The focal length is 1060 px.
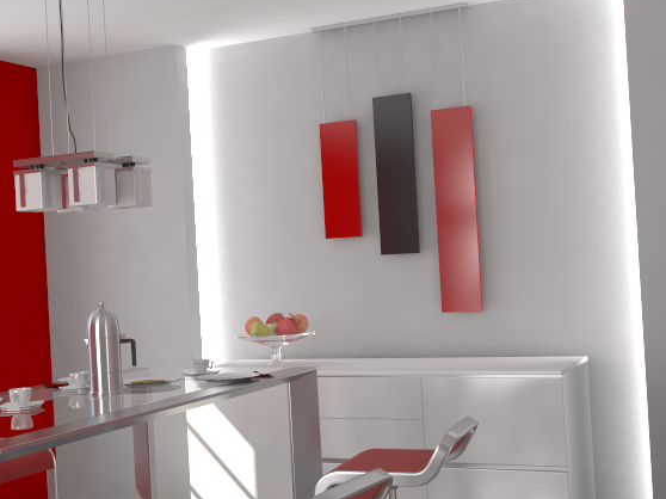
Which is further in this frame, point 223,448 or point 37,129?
point 37,129

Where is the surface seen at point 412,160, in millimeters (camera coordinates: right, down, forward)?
(392, -443, 5326)

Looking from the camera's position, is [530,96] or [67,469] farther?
[67,469]

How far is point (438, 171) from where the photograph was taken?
208 inches

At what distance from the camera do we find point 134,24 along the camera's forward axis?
16.9 feet

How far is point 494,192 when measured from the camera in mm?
5232

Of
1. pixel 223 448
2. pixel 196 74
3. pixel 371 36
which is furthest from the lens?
pixel 196 74

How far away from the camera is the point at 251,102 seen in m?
5.74

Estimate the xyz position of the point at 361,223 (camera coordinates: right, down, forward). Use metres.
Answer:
(0.14, -0.13, 5.44)

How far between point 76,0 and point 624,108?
8.34 ft

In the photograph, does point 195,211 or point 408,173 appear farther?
point 195,211

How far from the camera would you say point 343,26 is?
5456 mm

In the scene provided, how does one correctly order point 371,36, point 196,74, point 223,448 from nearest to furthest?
point 223,448 < point 371,36 < point 196,74

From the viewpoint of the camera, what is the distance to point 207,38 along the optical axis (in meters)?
5.60

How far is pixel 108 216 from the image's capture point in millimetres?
5863

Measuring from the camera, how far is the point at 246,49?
18.9 feet

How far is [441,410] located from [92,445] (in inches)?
89.5

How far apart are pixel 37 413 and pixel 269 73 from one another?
323 cm

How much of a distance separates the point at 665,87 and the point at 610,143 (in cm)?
40

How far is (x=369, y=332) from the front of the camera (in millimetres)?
5488

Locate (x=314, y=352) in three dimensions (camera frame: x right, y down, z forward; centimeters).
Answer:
(-10, 55, 561)

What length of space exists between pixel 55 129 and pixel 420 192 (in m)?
2.17

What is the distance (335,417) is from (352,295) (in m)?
0.88
